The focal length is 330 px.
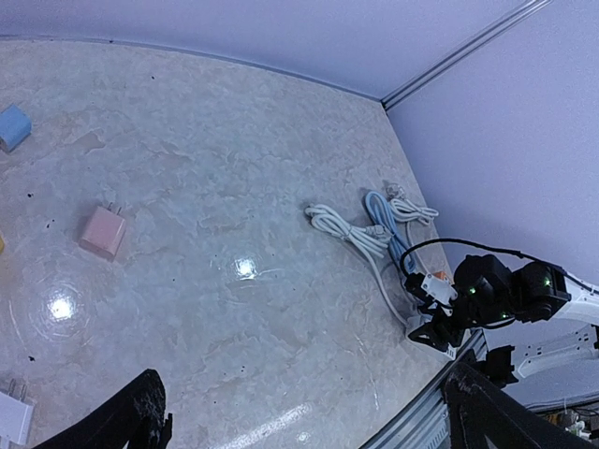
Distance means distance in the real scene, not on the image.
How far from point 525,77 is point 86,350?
1028 mm

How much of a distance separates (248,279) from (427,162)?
2.303 ft

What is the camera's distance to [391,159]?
810 mm

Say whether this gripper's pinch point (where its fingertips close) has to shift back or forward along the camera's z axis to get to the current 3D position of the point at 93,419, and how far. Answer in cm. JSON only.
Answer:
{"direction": "back", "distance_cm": 3.3}

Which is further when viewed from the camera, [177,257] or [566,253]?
[566,253]

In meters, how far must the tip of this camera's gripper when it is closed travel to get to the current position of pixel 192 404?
0.293

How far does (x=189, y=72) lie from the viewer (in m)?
0.487

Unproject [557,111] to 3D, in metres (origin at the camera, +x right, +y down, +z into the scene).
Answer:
(0.640, -0.282, 0.616)

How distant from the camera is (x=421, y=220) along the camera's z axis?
77.4 centimetres

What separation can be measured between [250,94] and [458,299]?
508 millimetres

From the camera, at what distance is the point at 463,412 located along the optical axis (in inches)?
3.16

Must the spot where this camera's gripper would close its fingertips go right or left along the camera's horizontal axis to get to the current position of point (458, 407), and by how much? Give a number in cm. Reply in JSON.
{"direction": "right", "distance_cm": 4.7}

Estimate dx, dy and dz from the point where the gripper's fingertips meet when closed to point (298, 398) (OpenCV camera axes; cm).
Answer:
(-0.5, 18.1, 30.6)

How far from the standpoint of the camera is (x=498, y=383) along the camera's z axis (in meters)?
0.558

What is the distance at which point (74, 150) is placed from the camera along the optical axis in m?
0.328

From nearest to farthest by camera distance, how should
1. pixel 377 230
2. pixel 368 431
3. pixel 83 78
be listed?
pixel 83 78
pixel 368 431
pixel 377 230

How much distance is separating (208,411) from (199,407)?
11 mm

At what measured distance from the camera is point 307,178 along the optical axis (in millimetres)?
573

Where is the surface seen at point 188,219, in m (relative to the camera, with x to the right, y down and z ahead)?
(-0.141, -0.007, 0.402)

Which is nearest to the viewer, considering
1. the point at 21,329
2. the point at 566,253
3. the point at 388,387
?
the point at 21,329

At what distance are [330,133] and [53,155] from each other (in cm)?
52.3

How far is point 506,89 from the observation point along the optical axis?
0.706 meters

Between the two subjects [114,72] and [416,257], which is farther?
[416,257]

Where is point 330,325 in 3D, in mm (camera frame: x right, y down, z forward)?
(46, 151, 485)

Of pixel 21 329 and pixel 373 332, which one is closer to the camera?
pixel 21 329

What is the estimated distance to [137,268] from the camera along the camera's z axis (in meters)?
0.337

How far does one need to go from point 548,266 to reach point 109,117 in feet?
2.150
